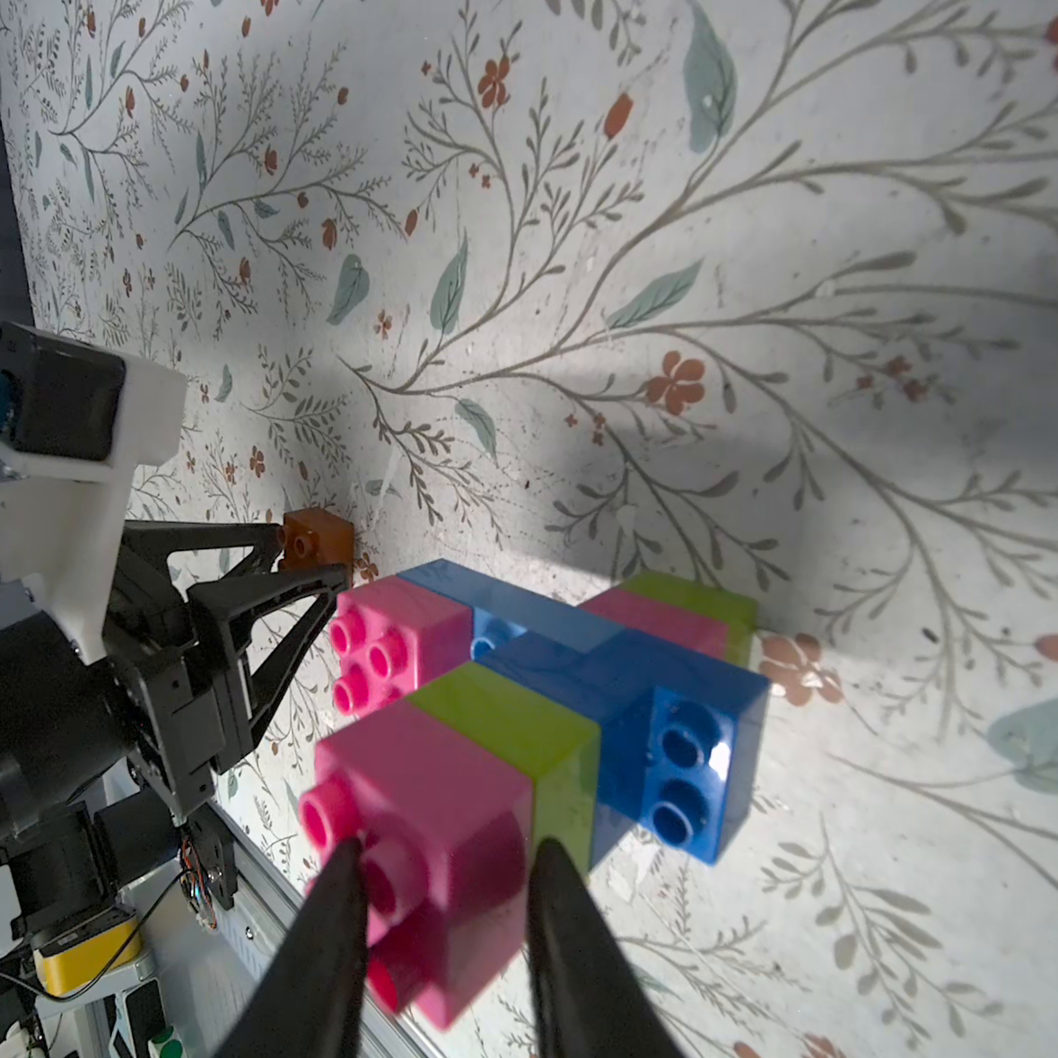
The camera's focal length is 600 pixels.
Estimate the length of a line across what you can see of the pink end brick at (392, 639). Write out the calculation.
Physical span ≈ 3.7 cm
Edges: (340, 658), (471, 613)
Apparent span = sqrt((471 - 340)^2 + (658 - 613)^2) = 139 px
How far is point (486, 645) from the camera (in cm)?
14.9
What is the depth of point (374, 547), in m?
0.274
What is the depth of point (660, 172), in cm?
15.7
